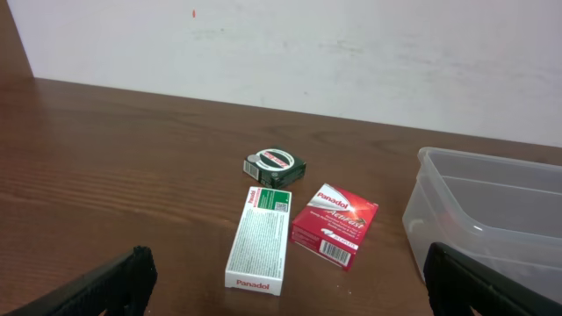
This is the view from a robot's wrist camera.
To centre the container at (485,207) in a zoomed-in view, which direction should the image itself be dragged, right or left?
left

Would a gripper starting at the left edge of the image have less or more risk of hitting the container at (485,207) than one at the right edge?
less

